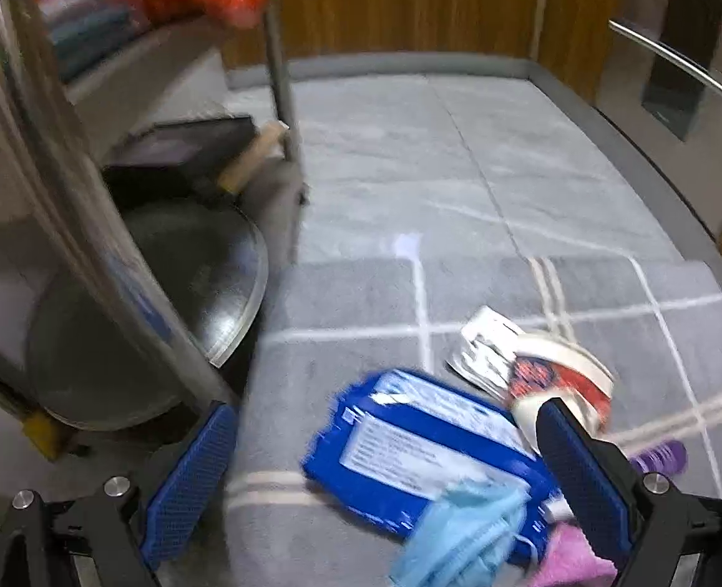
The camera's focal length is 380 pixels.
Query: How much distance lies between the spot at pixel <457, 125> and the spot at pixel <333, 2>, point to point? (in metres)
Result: 0.664 metres or so.
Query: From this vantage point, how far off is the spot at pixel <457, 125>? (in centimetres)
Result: 101.8 centimetres, roughly.
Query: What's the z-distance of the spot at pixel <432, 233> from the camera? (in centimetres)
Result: Somewhere near 72.4 centimetres.
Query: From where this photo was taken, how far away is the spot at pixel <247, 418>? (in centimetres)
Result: It's roughly 27.8 centimetres from the lens.
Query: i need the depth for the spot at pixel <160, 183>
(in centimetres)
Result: Estimated at 48.0 centimetres.
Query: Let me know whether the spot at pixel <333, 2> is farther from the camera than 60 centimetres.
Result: yep
